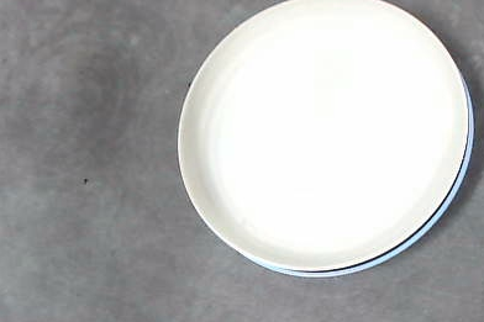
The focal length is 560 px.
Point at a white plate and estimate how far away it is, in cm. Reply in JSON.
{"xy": [325, 128], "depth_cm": 41.3}
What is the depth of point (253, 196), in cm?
41.1
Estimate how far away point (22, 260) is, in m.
0.476
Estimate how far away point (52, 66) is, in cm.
52.3
